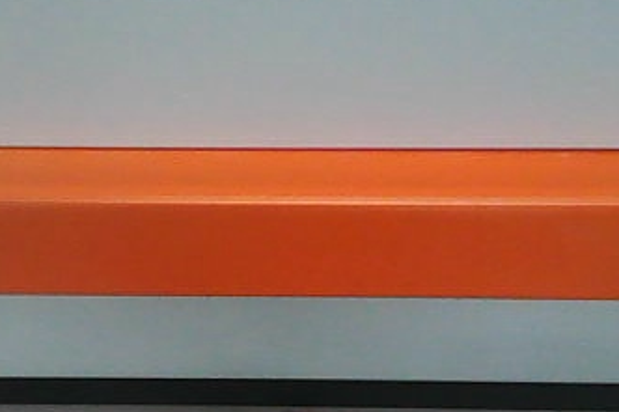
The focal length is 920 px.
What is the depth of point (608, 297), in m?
0.201
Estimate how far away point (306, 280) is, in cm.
20.1
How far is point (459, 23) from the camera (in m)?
0.190
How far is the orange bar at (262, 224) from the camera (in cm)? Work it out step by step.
True size ≈ 3.2 cm
Edge pixels: (262, 295), (263, 152)
Size in pixels = √((263 - 262)² + (295 - 152)²) = 143 px
Distance = focal length · true size / size in pixels = 920 · 3.2 / 143 = 20.6 cm
